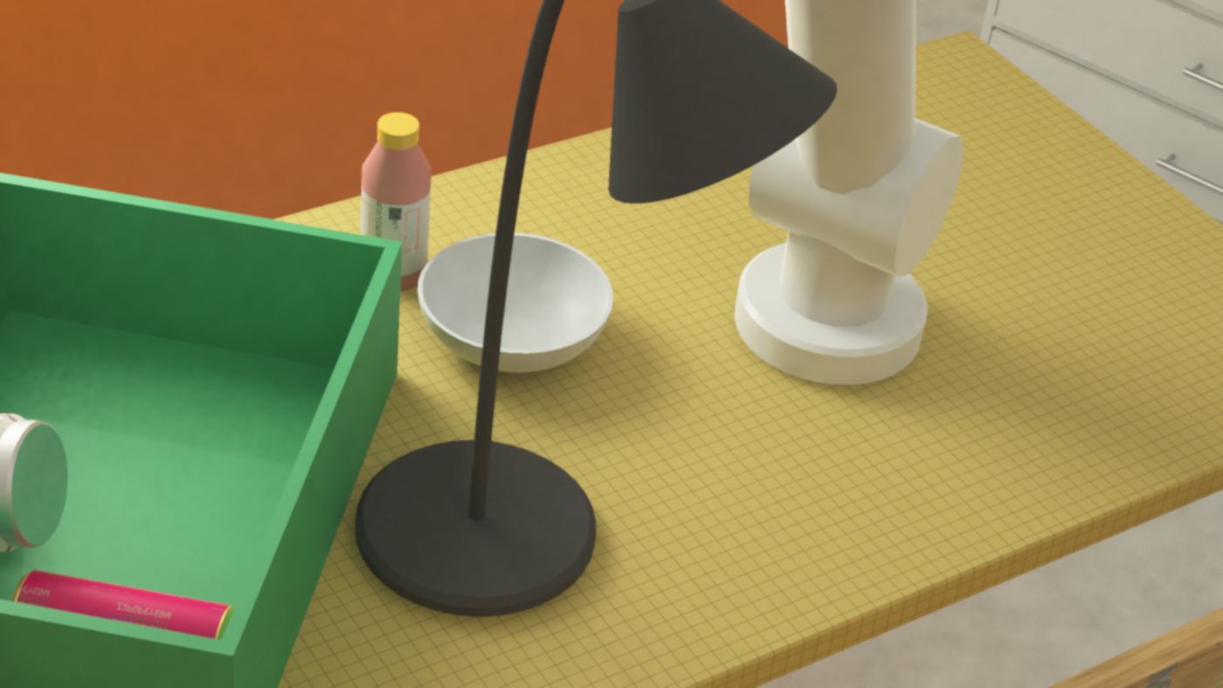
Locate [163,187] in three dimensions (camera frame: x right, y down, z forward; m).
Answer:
(-0.407, -0.142, 2.012)

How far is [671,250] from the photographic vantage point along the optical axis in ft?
5.788

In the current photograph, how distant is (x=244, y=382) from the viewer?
62.58 inches

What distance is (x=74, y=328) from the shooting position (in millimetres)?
1619

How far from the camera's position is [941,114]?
1.955 meters

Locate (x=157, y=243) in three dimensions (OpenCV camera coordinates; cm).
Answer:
(-32.1, -7.1, 156.6)

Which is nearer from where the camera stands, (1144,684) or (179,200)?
(1144,684)

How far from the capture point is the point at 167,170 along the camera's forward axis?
2.003 m

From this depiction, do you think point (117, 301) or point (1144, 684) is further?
point (117, 301)

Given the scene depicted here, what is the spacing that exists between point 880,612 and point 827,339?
243 millimetres

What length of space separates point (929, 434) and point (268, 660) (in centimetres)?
53.8

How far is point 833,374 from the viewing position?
5.379 ft

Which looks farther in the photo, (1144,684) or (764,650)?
(764,650)

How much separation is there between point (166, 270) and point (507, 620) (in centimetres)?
37.0

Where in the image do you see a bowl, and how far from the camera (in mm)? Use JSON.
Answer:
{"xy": [538, 300], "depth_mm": 1687}

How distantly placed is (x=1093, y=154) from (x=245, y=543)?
2.819 ft

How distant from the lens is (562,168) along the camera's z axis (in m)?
1.838

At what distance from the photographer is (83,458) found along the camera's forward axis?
1.514 meters
